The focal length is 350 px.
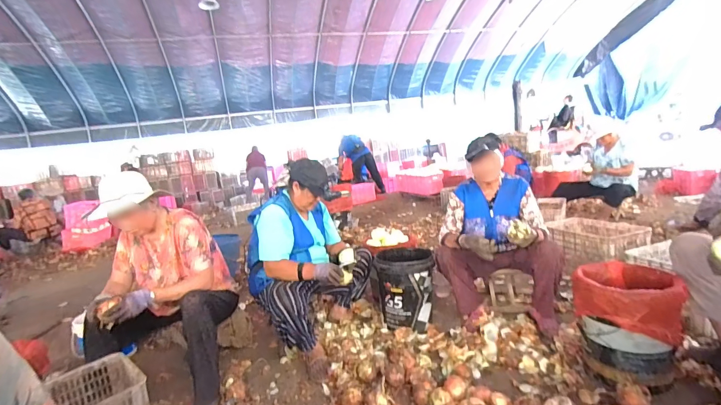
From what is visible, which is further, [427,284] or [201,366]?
[427,284]

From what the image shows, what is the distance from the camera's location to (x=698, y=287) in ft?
4.061

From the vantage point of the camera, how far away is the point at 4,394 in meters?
0.604

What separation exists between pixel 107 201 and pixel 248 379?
939 mm

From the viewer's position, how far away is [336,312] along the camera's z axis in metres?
1.859

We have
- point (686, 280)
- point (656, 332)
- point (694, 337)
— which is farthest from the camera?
point (694, 337)

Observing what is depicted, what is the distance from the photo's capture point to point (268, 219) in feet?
5.540

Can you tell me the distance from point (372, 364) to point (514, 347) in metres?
0.589

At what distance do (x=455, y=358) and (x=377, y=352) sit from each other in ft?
1.095

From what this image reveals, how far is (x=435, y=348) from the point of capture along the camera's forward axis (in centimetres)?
155.6

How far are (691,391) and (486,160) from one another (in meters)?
1.087

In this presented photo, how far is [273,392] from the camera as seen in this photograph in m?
1.412

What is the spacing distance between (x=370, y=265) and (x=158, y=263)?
3.315 feet

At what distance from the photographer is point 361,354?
60.50 inches

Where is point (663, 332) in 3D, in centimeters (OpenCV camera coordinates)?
(98.1, 42.3, 114.5)

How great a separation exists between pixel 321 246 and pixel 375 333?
0.502 metres

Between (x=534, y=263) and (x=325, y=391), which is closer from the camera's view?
(x=325, y=391)

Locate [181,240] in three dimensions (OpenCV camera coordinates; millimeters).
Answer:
(-745, 160, 1472)

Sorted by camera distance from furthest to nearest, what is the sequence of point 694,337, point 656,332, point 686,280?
point 694,337, point 686,280, point 656,332

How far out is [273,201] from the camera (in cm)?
170.7

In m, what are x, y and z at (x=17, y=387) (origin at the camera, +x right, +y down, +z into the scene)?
(-0.600, 0.325, 0.619)

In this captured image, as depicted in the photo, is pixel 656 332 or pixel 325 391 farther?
pixel 325 391

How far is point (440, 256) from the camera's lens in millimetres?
1680
